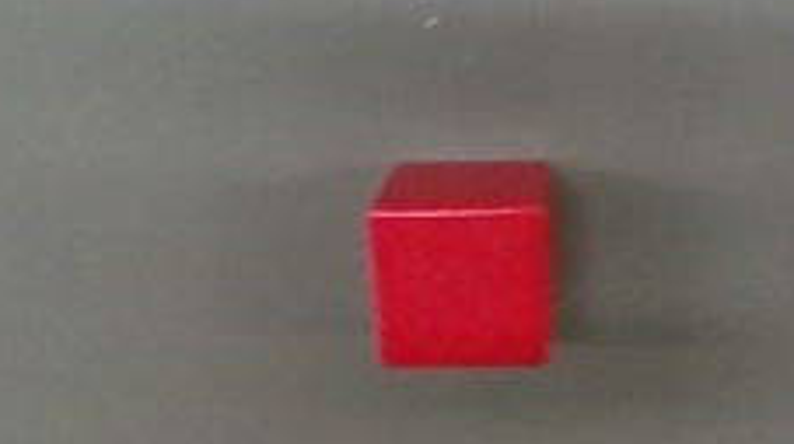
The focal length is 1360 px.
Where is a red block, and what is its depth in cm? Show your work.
Pixel: (459, 228)
Opposite edges: (459, 162), (459, 365)
Apparent span = 365 - 162 = 203 px
Actual span: about 6.1 cm
Distance = focal length * actual span / apparent span = 1360 * 6.1 / 203 = 40.9 cm
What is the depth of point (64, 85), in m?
0.412
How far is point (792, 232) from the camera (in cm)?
42.2
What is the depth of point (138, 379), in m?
0.447
